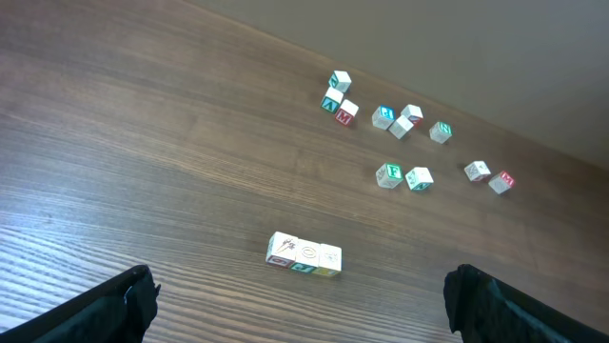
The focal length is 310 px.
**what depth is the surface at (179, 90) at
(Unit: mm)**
475 millimeters

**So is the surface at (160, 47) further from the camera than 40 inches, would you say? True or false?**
false

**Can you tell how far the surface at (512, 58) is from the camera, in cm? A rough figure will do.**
63 centimeters

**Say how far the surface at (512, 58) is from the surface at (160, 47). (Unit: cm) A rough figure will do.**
68 centimeters

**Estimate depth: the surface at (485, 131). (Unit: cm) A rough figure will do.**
75 centimeters

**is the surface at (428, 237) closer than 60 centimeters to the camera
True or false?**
true

